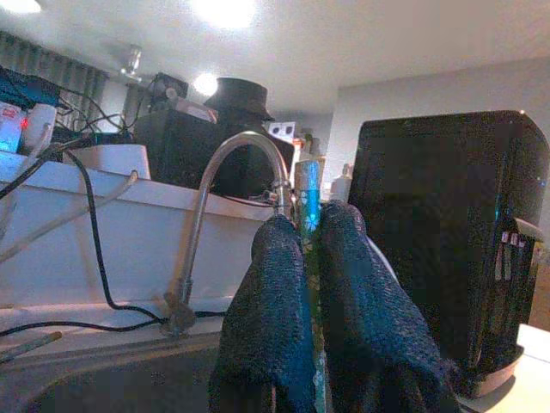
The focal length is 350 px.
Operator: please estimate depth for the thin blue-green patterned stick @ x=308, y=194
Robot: ~9.9 cm
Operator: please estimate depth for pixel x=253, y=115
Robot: ~73.1 cm
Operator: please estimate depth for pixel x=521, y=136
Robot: ~47.3 cm
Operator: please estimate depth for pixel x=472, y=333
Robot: ~48.2 cm
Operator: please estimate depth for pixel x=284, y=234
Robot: ~8.7 cm
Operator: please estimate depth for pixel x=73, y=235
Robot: ~45.4 cm
